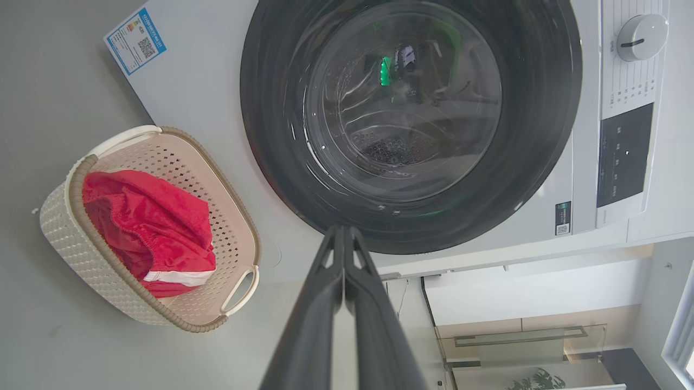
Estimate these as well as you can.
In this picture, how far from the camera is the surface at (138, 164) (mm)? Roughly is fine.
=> 353 millimeters
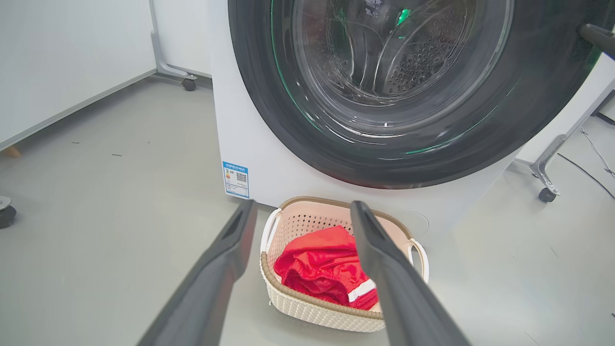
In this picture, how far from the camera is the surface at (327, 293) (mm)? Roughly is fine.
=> 390 millimeters
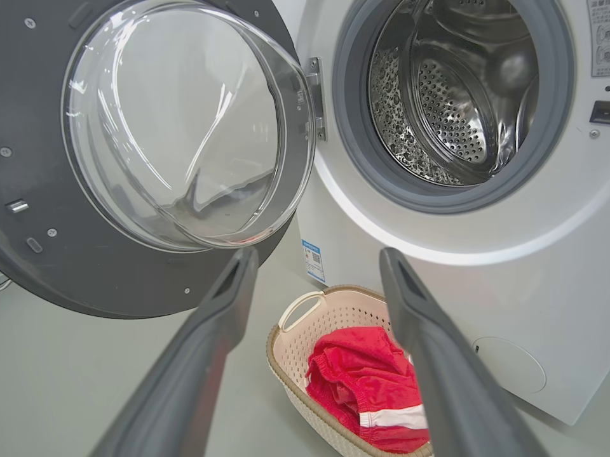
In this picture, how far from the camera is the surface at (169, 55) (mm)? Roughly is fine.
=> 323 millimeters
